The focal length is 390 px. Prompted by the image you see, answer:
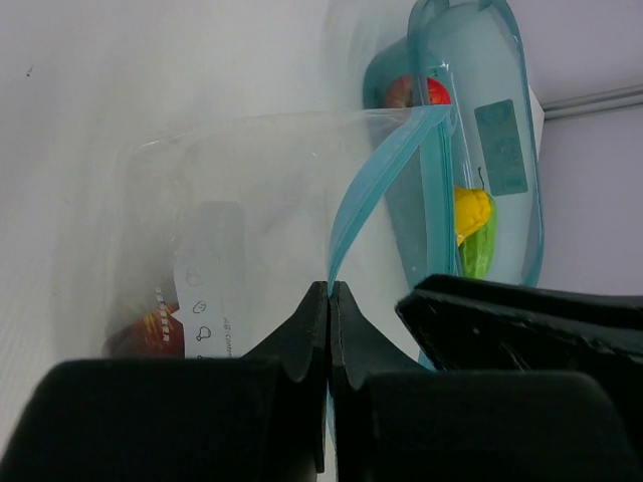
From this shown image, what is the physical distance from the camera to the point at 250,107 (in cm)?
29.7

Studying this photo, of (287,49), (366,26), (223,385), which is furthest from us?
(366,26)

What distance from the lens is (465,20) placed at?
16.32 inches

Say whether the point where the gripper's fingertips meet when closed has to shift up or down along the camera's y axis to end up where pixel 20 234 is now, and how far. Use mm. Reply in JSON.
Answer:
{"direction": "up", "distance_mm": 23}

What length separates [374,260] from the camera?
40.8cm

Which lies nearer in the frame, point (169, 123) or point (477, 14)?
point (169, 123)

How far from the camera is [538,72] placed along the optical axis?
2.342 ft

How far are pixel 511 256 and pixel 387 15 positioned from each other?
1.156 feet

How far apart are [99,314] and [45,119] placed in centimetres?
11.1

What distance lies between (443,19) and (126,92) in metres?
0.290

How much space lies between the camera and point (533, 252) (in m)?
0.534

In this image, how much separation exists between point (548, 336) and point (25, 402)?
0.810 ft

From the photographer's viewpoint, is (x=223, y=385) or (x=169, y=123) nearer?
(x=223, y=385)

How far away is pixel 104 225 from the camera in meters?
0.228

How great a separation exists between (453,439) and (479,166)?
1.836 feet

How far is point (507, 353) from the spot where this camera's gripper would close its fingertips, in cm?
6.4

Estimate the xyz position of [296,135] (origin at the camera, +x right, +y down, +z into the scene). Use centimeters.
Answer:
(-2.5, -9.0, 33.3)

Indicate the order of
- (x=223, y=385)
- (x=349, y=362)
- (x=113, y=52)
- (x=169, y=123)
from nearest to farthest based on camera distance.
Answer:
(x=223, y=385), (x=349, y=362), (x=113, y=52), (x=169, y=123)

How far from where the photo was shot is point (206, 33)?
0.270 metres

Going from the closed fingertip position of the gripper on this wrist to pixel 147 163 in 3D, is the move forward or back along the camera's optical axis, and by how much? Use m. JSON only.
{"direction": "forward", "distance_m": 0.095}

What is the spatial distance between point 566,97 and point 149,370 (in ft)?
3.040

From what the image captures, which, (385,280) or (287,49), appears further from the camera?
(385,280)

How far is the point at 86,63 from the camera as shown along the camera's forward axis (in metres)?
0.219

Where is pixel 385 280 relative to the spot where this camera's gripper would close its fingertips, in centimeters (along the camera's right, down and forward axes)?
(6.2, 2.3, 27.3)

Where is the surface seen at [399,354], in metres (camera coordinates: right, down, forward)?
(0.015, 0.024, 0.082)

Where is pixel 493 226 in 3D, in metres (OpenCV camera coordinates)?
(0.215, -0.020, 0.503)

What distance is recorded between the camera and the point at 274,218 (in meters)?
0.320
